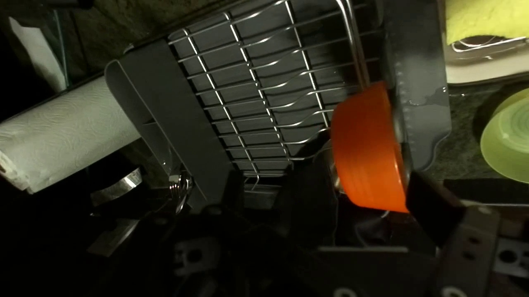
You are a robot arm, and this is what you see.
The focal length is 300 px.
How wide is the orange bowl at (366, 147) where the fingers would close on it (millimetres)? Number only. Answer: 51
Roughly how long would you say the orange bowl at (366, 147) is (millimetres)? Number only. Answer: 99
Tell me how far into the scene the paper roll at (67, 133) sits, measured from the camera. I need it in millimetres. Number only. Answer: 543
